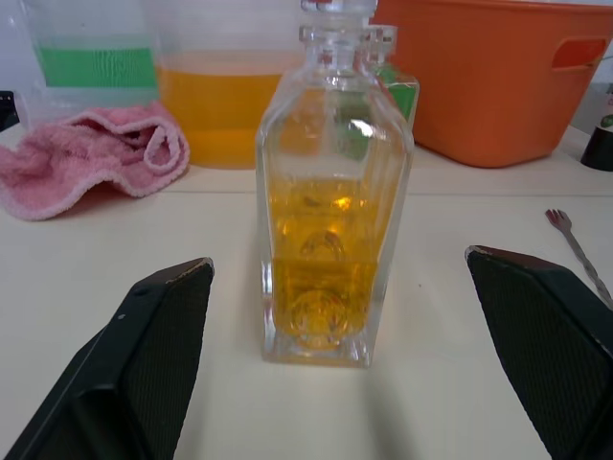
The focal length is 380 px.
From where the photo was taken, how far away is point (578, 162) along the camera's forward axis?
421mm

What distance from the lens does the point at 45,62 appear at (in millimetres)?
419

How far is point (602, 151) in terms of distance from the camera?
1.290ft

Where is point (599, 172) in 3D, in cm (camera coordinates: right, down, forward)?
(31.3, -6.0, 39.7)

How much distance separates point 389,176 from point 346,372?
0.307ft

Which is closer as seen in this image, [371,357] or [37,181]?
[371,357]

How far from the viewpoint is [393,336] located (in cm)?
19.2

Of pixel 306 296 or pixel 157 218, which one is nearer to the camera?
pixel 306 296

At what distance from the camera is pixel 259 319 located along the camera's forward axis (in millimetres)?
197

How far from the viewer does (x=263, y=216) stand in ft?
0.477

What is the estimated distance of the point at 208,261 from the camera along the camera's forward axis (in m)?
0.104

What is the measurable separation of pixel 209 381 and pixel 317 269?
0.070m

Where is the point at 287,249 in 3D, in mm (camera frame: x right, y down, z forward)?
(-7, 8, 150)

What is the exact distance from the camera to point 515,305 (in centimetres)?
7.8

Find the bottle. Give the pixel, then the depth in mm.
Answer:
(330, 241), 148 mm

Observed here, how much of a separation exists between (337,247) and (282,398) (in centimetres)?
7.0

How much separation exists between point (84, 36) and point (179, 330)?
43.8cm

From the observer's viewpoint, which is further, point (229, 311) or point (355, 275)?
point (229, 311)
